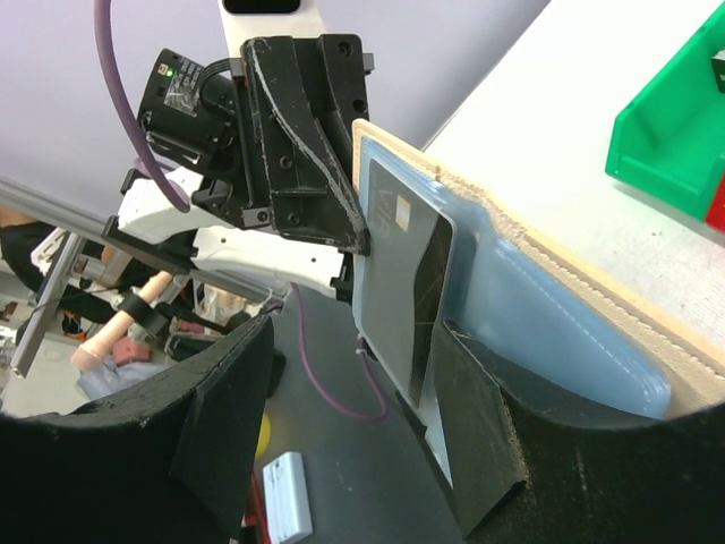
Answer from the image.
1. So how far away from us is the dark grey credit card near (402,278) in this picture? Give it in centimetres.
16.7 cm
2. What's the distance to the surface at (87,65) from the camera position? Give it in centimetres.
58.0 cm
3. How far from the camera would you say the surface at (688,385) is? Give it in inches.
3.5 in
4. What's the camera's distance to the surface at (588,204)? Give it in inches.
20.9 in
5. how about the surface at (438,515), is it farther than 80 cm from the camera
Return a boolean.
false
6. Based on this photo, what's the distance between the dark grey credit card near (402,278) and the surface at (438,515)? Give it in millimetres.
456 mm
